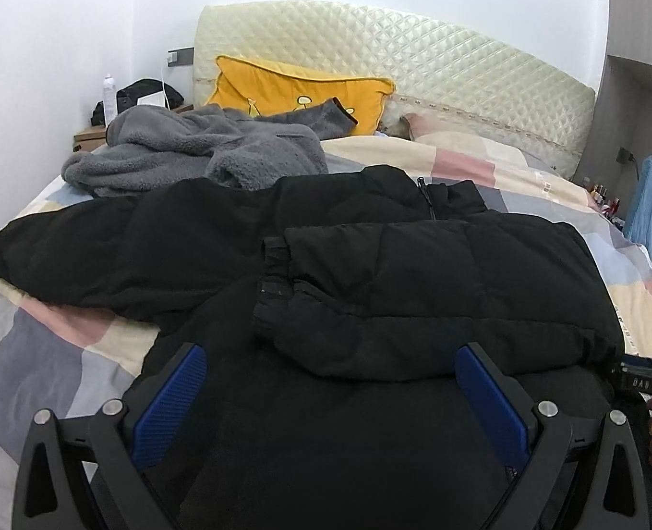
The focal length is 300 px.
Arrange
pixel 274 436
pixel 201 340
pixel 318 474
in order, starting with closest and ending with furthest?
pixel 318 474, pixel 274 436, pixel 201 340

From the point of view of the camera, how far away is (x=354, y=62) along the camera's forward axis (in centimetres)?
86.8

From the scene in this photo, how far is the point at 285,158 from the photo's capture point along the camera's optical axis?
44.1 centimetres

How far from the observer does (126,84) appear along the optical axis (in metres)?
1.007

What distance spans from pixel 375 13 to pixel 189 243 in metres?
1.035

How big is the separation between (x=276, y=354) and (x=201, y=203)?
194 mm

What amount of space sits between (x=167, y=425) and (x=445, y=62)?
1185 mm

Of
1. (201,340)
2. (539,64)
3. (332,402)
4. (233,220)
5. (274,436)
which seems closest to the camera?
(274,436)

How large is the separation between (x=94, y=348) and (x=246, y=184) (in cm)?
28.3

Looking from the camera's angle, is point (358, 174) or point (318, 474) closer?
point (318, 474)

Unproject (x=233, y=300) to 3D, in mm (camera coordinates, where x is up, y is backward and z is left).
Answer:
(-32, -251, 82)

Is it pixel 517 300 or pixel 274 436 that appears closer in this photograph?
pixel 274 436

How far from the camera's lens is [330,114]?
0.752 meters

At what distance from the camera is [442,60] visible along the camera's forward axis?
2.683ft

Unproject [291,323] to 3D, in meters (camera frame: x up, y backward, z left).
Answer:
(-0.041, -0.205, 0.024)

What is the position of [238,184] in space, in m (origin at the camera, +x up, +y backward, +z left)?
(0.116, -0.404, 0.126)

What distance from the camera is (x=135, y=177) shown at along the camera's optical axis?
0.438 m

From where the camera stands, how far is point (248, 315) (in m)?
0.241

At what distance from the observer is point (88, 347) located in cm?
20.5

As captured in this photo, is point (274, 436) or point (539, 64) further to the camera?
point (539, 64)

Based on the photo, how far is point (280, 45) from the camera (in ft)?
2.788

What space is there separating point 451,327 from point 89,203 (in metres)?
0.434

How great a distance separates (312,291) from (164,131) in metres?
0.511
